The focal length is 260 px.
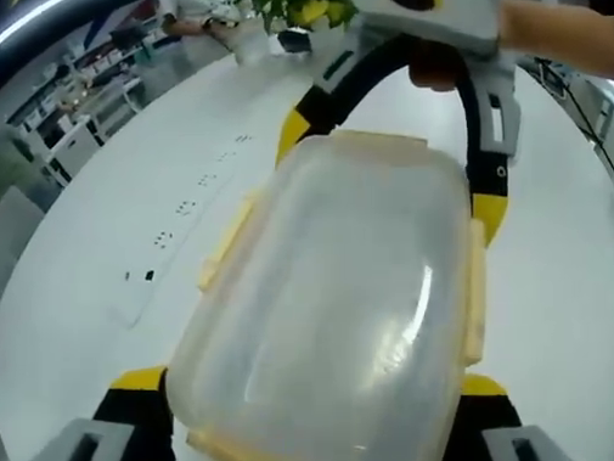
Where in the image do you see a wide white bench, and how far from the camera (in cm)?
(107,232), 26.9 cm

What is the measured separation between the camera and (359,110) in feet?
1.04

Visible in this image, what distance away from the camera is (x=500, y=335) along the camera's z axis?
0.12 meters

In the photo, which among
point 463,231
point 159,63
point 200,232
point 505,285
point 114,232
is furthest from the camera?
point 159,63

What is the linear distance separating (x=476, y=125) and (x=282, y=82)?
441 millimetres

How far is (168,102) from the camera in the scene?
0.60 metres

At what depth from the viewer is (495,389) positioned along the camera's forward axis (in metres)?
0.06

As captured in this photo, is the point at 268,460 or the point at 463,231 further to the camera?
the point at 463,231

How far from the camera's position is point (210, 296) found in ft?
0.33

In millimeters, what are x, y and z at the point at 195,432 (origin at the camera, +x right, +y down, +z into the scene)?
(-41, 71, 65)

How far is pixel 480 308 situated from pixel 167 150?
17.50 inches

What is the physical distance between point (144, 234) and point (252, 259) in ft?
0.67

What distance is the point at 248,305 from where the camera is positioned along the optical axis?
99 mm

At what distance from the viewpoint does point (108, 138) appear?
188.1 centimetres

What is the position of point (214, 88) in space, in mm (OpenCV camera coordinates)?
(-229, -362, 545)

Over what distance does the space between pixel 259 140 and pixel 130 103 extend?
8.728 feet

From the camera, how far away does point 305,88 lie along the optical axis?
402mm

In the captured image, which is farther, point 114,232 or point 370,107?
point 370,107
